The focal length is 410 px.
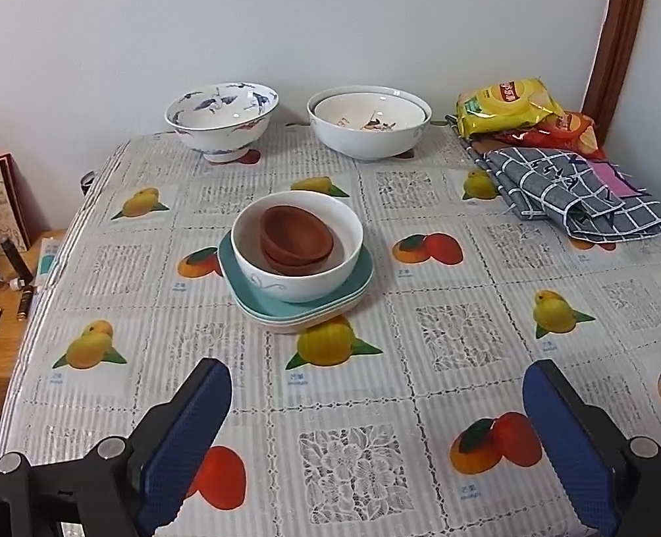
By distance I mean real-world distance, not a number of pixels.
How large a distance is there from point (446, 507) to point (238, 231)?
0.30 metres

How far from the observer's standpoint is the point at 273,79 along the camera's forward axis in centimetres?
65.8

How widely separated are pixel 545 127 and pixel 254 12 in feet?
1.78

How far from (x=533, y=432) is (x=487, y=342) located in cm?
10.2

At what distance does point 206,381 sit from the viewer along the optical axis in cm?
10.5

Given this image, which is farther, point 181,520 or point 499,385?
point 499,385

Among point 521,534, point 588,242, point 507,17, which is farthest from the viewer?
point 507,17

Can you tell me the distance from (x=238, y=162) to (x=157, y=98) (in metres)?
0.23

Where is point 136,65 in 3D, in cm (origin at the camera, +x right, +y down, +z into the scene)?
(-35.7, -35.2, 59.8)

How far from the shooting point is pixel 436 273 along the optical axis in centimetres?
44.1

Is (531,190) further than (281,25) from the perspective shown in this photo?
No

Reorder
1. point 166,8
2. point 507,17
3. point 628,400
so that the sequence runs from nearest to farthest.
point 628,400 < point 166,8 < point 507,17

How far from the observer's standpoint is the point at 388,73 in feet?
2.21

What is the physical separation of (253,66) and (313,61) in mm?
105

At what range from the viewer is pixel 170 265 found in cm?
44.4

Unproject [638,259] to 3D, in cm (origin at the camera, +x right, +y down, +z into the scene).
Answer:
(43.0, -0.9, 45.0)

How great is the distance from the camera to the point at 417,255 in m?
0.46

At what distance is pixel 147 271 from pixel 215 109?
0.34 m

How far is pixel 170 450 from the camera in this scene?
0.268 ft

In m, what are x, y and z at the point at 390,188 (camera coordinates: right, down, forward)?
(0.082, -0.110, 0.551)

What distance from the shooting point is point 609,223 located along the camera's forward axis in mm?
477

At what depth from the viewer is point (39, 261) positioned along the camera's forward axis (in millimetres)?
625

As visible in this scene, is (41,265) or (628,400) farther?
(41,265)
